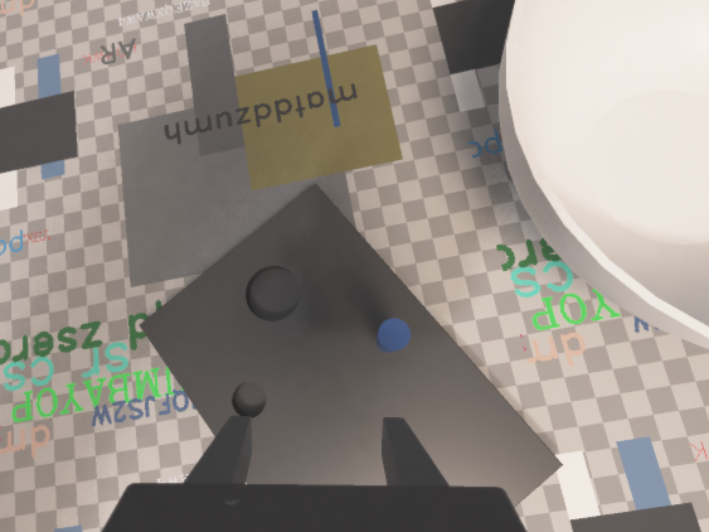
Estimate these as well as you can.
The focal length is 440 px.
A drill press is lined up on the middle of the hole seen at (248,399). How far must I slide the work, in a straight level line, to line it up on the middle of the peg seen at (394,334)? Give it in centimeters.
7.0
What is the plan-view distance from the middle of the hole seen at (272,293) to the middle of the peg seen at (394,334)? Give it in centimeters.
5.9
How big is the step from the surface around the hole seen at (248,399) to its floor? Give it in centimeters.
0.7
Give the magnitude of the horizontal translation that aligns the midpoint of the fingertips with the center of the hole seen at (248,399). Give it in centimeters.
4.1
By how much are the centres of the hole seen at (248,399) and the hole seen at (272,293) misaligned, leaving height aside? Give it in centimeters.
5.1
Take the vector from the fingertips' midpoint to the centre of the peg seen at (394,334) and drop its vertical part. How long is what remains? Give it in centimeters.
3.8
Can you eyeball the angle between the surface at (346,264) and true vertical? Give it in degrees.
90
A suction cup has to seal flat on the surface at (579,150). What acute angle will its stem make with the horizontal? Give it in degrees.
75
